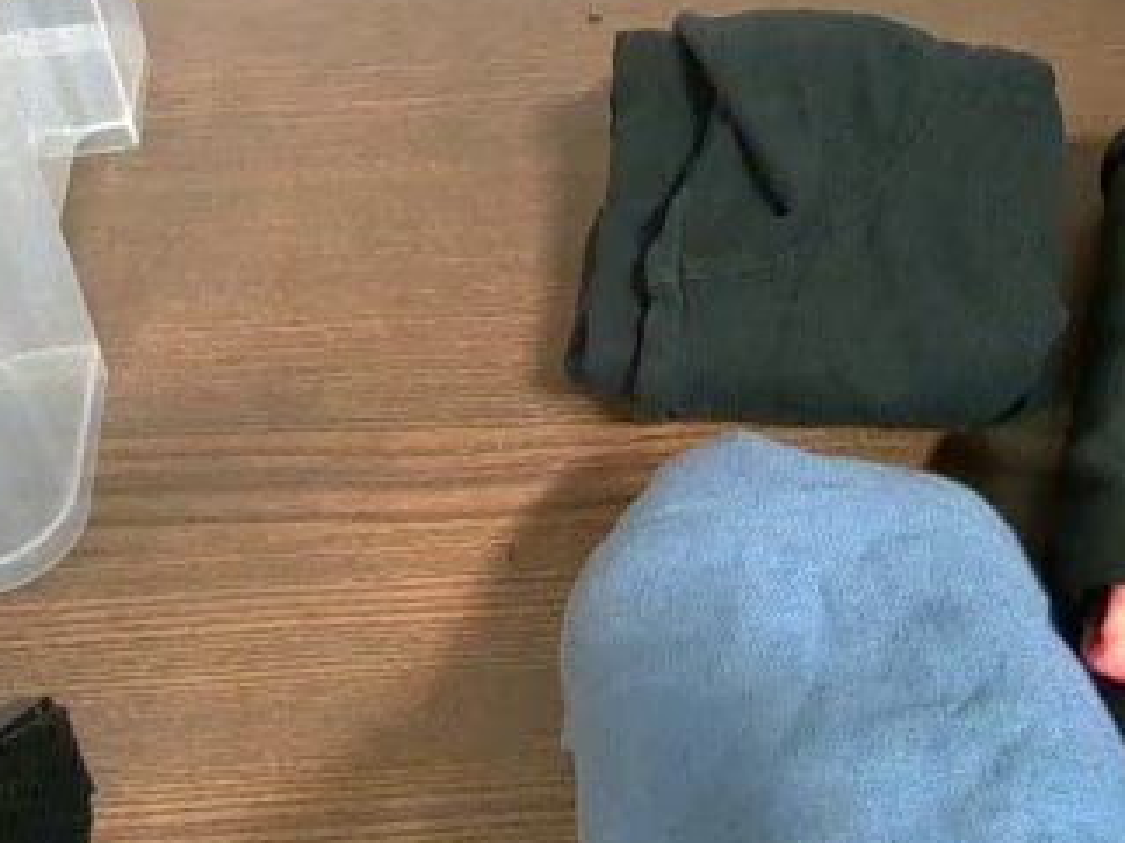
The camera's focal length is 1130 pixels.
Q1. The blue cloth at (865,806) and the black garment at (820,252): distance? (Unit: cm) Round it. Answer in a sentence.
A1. The distance from the blue cloth at (865,806) to the black garment at (820,252) is 15 centimeters.

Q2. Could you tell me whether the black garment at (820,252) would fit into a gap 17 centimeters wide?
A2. Yes.

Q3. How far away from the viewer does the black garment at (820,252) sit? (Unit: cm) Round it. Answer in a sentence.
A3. In camera coordinates, the black garment at (820,252) has a depth of 28 centimeters.

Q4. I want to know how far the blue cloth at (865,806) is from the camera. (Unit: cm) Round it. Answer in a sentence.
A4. From where the picture was taken, the blue cloth at (865,806) is about 15 centimeters away.

